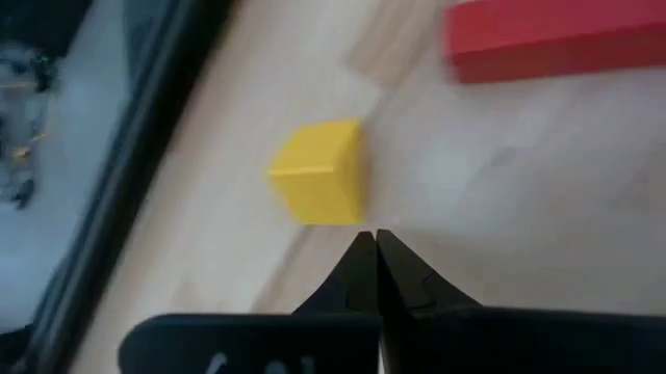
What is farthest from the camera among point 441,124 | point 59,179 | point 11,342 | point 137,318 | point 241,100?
point 59,179

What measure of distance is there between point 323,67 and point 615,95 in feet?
0.359

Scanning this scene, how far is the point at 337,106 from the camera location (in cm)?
15.0

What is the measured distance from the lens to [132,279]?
0.218 m

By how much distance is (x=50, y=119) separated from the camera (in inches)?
80.14

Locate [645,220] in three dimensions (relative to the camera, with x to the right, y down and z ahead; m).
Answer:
(0.090, 0.009, 0.097)

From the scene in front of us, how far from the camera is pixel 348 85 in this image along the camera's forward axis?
148mm

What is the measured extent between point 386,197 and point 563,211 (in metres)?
0.060

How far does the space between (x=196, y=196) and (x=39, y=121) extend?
2.660m

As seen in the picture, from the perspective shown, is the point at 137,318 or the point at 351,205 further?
the point at 137,318

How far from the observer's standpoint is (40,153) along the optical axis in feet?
6.862

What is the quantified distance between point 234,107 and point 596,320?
0.585 feet

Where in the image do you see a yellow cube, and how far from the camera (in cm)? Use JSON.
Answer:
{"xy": [321, 170], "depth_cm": 12.1}

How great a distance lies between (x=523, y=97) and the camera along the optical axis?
4.49 inches

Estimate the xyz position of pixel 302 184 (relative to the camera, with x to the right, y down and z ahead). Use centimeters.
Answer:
(-1.3, -0.2, 12.7)

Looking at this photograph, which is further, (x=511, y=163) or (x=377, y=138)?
(x=377, y=138)

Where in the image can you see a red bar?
[552,38]

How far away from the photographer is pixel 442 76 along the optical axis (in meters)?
0.128

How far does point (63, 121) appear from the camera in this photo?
1.957 m
